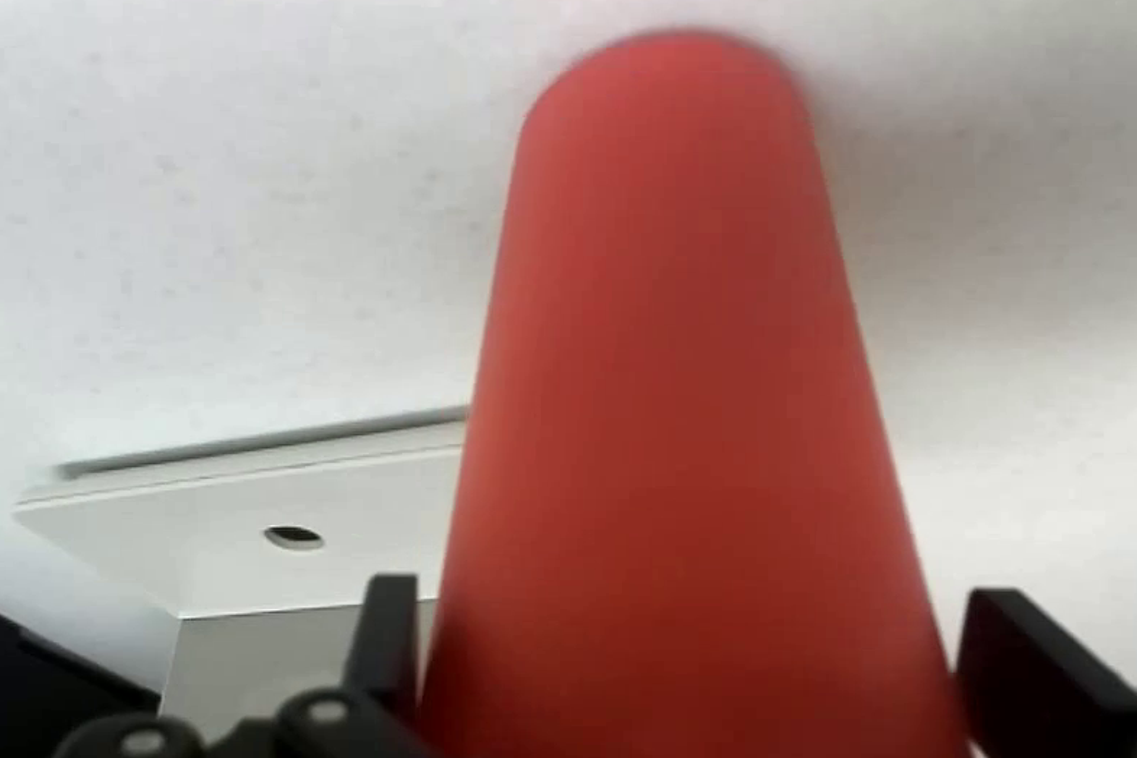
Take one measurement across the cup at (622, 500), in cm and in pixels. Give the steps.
Physical size ≈ 6.7 cm
Endpoints: (449, 546), (884, 433)
Size in pixels = √((884 − 449)² + (546 − 433)²) = 449 px
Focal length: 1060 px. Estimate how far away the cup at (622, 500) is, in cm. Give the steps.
Depth = focal length × physical size ÷ size in pixels = 1060 × 6.7 ÷ 449 = 15.8 cm
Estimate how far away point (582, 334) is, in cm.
16.2
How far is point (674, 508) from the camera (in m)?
0.14
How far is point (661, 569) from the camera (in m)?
0.14
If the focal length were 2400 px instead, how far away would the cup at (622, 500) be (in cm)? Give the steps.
Depth = focal length × physical size ÷ size in pixels = 2400 × 6.7 ÷ 449 = 35.8 cm
